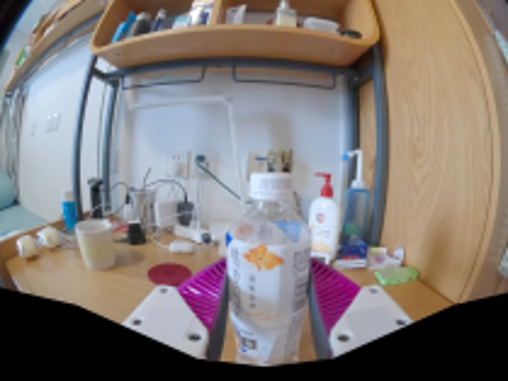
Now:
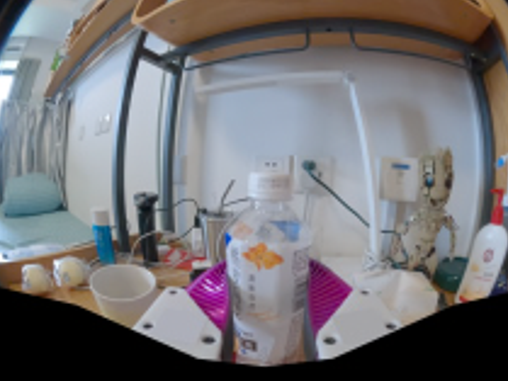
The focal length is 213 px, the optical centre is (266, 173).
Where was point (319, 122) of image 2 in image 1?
[209, 128]
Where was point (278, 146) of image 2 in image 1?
[181, 145]
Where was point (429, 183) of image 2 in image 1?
[270, 169]
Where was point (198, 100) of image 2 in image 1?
[128, 108]
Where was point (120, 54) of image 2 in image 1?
[70, 57]
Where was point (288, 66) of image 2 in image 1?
[192, 86]
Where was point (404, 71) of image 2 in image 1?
[278, 90]
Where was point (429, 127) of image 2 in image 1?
[291, 131]
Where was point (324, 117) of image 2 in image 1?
[213, 125]
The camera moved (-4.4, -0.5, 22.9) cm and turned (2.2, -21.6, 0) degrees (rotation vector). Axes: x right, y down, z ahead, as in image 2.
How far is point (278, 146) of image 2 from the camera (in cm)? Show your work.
Match in image 1: (181, 145)
Lens distortion: too large to triangulate
Estimated depth ≈ 47.5 cm
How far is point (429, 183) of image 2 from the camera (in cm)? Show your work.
Match in image 1: (270, 169)
Lens distortion: too large to triangulate
Estimated depth ≈ 24.8 cm
